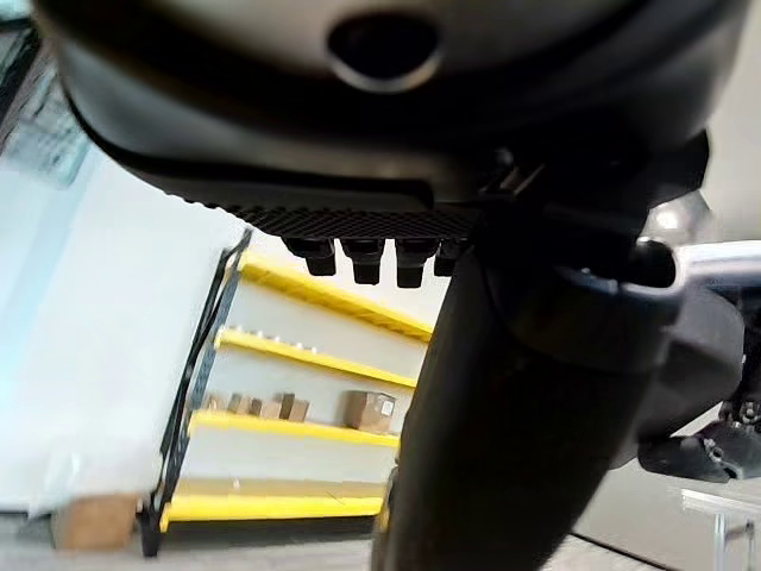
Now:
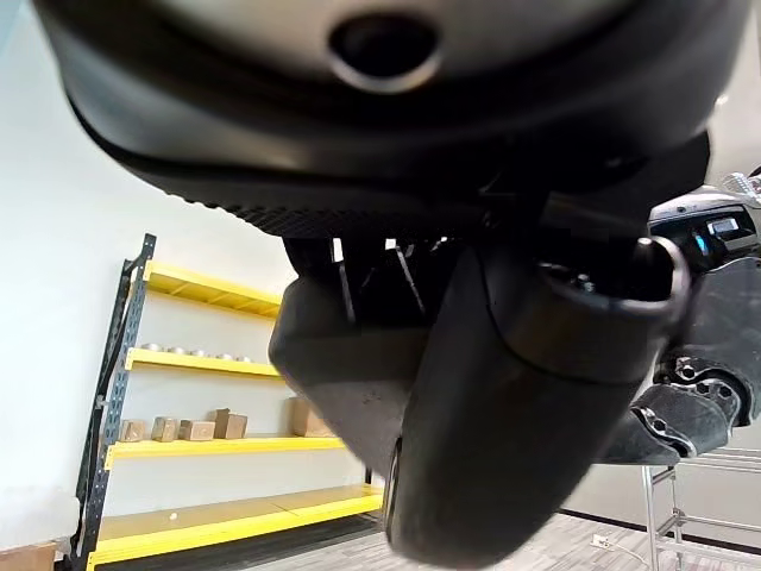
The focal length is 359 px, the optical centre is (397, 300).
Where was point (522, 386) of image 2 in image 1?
on the gripper
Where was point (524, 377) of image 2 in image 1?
on the gripper
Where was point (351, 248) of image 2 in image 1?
on the gripper
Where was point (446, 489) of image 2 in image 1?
on the gripper
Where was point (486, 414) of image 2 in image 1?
on the gripper
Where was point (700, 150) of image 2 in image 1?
on the gripper
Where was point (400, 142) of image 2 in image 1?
on the gripper
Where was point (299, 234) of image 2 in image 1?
on the gripper
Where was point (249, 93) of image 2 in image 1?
on the gripper
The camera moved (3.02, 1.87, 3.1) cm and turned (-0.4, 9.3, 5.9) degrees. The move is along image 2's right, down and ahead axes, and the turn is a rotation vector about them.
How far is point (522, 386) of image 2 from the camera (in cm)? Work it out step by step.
Same point in image 1: it moves with the camera, so can't triangulate
Depth ≈ 7.0 cm
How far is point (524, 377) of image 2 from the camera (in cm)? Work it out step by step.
Same point in image 1: it moves with the camera, so can't triangulate
Depth ≈ 6.9 cm
